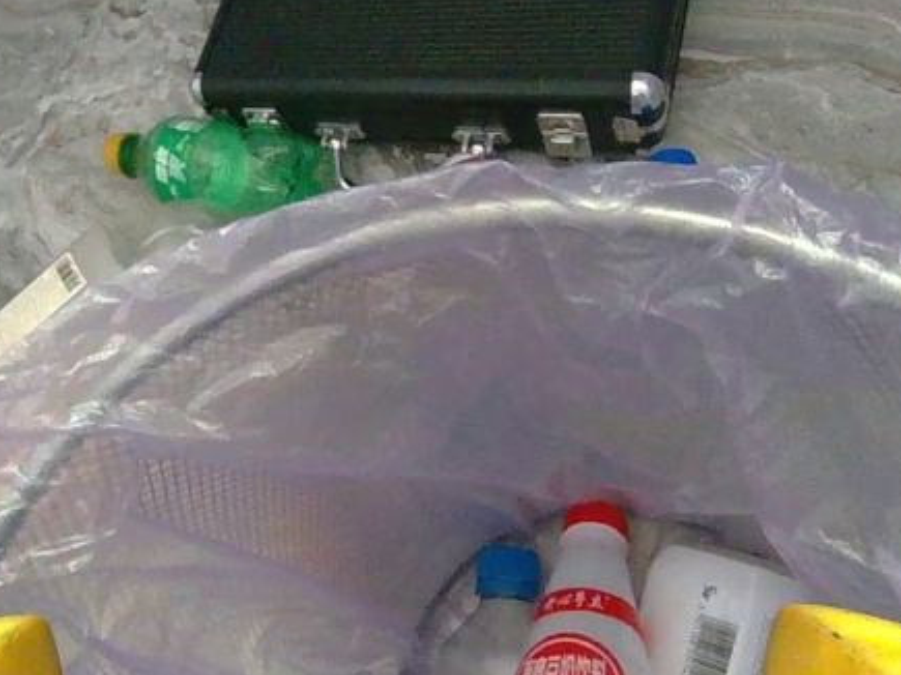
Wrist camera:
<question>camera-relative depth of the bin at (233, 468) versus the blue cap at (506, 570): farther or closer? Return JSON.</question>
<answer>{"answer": "closer"}</answer>
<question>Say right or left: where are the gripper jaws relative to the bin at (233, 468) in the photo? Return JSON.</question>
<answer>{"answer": "right"}</answer>
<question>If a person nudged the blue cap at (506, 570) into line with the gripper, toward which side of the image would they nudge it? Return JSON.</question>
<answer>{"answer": "left"}</answer>
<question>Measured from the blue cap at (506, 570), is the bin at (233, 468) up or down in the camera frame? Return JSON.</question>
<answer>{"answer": "up"}</answer>
